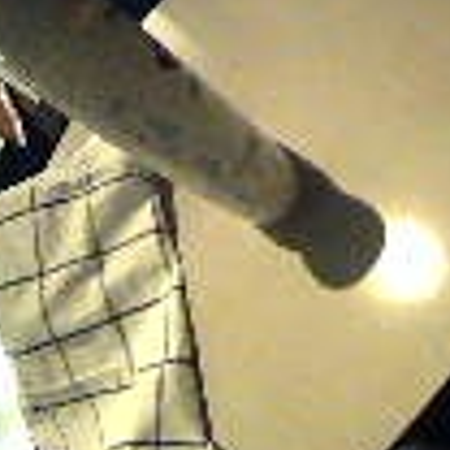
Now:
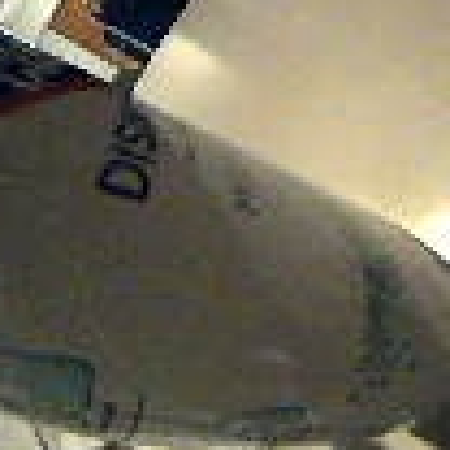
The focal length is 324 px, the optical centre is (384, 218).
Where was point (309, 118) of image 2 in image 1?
[244, 83]
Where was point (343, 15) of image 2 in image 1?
[276, 24]
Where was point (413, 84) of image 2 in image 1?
[297, 67]
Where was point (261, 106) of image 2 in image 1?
[219, 74]
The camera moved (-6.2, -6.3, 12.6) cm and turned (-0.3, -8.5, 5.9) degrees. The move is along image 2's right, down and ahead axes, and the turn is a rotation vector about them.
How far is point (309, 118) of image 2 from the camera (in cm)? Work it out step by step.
Same point in image 1: (244, 83)
Lens distortion: too large to triangulate
Depth ~ 17.3 cm
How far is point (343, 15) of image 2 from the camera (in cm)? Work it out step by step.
Same point in image 1: (276, 24)
Lens distortion: too large to triangulate
Depth ~ 18.9 cm
